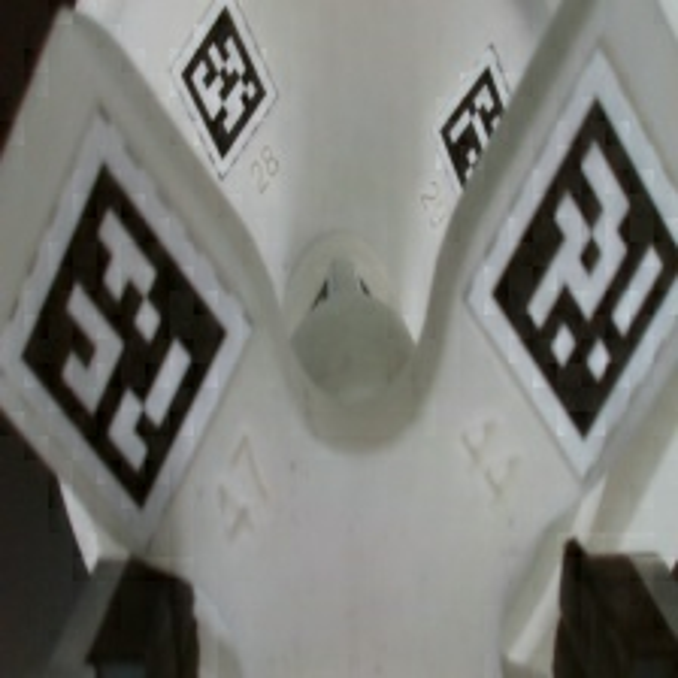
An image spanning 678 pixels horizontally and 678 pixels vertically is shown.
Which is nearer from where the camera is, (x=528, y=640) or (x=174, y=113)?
(x=174, y=113)

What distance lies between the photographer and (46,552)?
0.188m

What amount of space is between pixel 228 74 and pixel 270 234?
33 mm

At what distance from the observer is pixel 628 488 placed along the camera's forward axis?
0.175 meters

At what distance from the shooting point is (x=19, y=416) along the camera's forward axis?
0.075 meters

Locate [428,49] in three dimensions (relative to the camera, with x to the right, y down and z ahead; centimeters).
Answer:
(2.9, -5.4, 16.2)

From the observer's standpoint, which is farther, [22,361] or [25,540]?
[25,540]

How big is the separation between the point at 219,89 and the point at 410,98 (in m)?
0.064

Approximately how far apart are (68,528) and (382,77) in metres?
0.154

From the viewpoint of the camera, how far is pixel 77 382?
0.074 m

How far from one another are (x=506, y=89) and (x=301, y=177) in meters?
0.073

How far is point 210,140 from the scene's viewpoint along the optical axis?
0.162m

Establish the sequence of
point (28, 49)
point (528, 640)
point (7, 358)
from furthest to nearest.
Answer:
point (528, 640) → point (28, 49) → point (7, 358)

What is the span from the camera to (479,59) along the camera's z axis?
163mm

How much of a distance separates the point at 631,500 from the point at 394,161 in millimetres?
109

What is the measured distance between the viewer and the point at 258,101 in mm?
161

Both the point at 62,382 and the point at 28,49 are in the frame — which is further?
the point at 28,49

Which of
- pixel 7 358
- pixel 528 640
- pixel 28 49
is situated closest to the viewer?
pixel 7 358

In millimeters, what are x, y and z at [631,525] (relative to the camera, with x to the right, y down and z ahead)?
(102, 38, 170)

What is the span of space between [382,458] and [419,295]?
0.104 meters

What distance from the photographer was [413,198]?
17.0 cm

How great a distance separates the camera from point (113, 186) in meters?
0.070

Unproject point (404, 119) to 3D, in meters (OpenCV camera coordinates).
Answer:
(0.021, -0.042, 0.165)
